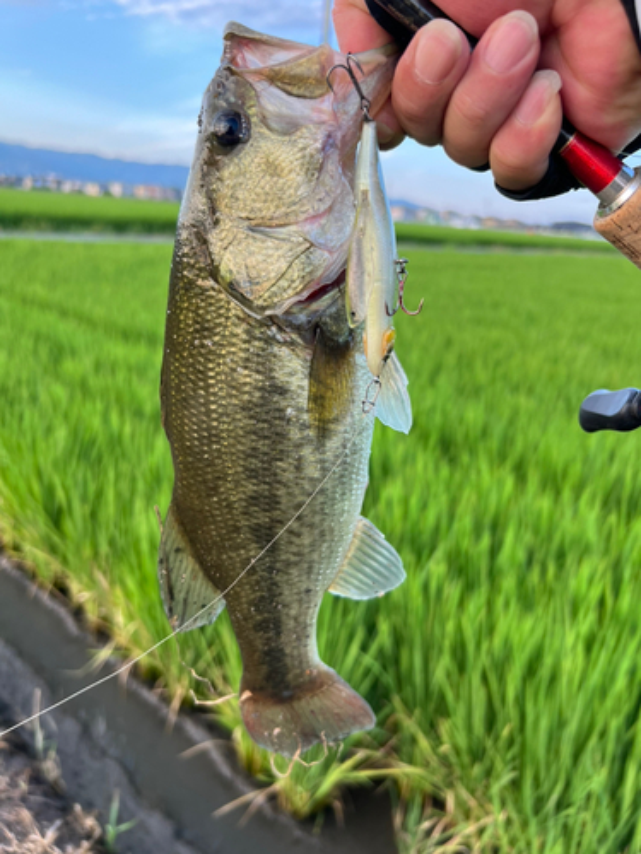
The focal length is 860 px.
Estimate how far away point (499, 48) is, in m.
0.282
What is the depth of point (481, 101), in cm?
30.0
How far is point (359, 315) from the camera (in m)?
0.233
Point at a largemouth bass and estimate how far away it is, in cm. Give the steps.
Location: (272, 383)
Edge pixels: (267, 40), (282, 752)
Size in pixels = sqrt((282 - 267)**2 + (752 - 40)**2) = 712 px
Physical size ~ 22.6 cm
Distance from the camera = focal length * physical size / size in pixels = 860 * 22.6 / 712 = 27.3 cm
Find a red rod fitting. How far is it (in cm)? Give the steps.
Location: (590, 163)
Edge pixels: (568, 142), (611, 181)
Size in pixels = sqrt((611 - 568)**2 + (181 - 142)**2) = 58 px
Physical size ~ 1.9 cm
Distance from the camera = focal length * physical size / size in pixels = 860 * 1.9 / 58 = 28.2 cm
